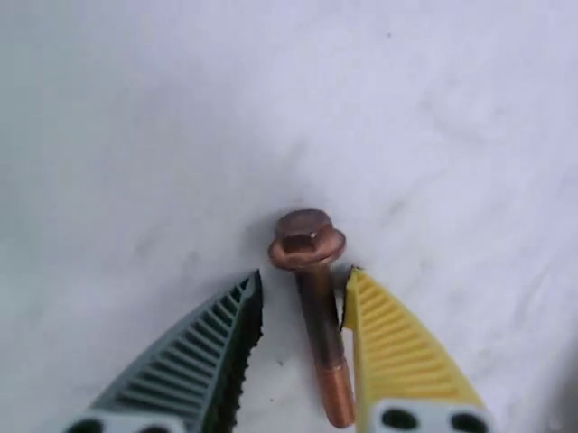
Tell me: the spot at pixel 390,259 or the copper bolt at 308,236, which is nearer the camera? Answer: For the spot at pixel 390,259 versus the copper bolt at 308,236, closer to the camera is the copper bolt at 308,236.
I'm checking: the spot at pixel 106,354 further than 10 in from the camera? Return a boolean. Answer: false
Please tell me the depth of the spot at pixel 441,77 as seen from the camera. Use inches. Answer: In camera coordinates, the spot at pixel 441,77 has a depth of 4.5 in.
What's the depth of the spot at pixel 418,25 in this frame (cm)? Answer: Looking through the camera, the spot at pixel 418,25 is about 10.9 cm away.
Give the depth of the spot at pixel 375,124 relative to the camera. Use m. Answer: The spot at pixel 375,124 has a depth from the camera of 0.117 m.
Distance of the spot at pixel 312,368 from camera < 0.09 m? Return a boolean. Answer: false
